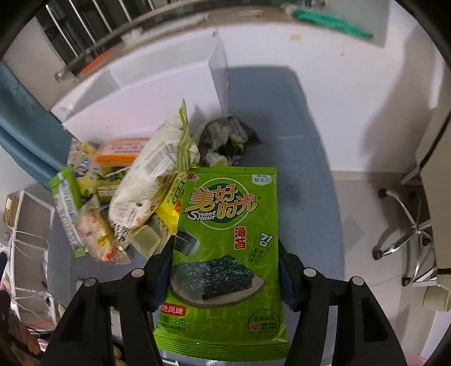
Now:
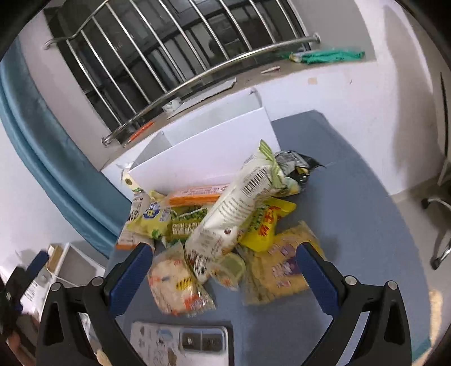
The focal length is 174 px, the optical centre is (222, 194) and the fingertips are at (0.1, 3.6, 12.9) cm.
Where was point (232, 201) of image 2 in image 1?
[135, 180]
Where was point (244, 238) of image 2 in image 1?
[160, 209]
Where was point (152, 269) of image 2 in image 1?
[78, 224]
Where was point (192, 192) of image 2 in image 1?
[119, 149]
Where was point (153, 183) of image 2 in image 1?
[86, 133]
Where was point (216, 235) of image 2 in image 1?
[128, 207]
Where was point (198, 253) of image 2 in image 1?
[116, 223]
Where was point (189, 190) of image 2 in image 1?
[118, 145]
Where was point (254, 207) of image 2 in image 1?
[164, 184]
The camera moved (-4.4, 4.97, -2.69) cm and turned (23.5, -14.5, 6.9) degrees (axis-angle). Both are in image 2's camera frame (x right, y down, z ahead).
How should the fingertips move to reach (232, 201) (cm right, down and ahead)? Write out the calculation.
Match in image 1: (135, 180)
Lens distortion: small
With the camera's turn undone = (135, 180) rotated by (-23.5, 14.5, -6.9) degrees = (185, 260)
Parallax in y = 260 − 201 = 59 px
Pixels from centre = 260 − 194 = 66 px
Depth = (focal length × move down − pixels from centre × move ahead) ÷ parallax = (174 × 4.97 − 66 × (-2.69)) ÷ 59 = (864.78 − (-177.54)) ÷ 59 = 1042.32 ÷ 59 = 17.7 cm
Right of the camera = (x − centre x) × depth ÷ focal length = (232 − 222) × 17.7 ÷ 174 = 1.0 cm
Down from the camera = (y − centre y) × depth ÷ focal length = (201 − 194) × 17.7 ÷ 174 = 0.7 cm
Offset = (right, down, depth) − fingertips = (1.0, 0.7, 17.7) − (0.1, 3.6, 12.9) = (0.9, -2.9, 4.8) cm
Between the fingers? no
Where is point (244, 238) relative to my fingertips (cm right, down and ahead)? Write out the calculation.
Match in image 1: (160, 209)
Lens distortion: small
With the camera's turn undone = (160, 209) rotated by (-23.5, 14.5, -6.9) degrees = (209, 291)
Parallax in y = 291 − 238 = 53 px
Pixels from centre = 291 − 194 = 97 px
Depth = (focal length × move down − pixels from centre × move ahead) ÷ parallax = (174 × 4.97 − 97 × (-2.69)) ÷ 53 = (864.78 − (-260.93)) ÷ 53 = 1125.71 ÷ 53 = 21.2 cm
Right of the camera ≈ 2.8 cm
Down from the camera ≈ 5.5 cm
Offset = (right, down, depth) − fingertips = (2.8, 5.5, 21.2) − (0.1, 3.6, 12.9) = (2.7, 1.9, 8.3) cm
Between the fingers? no
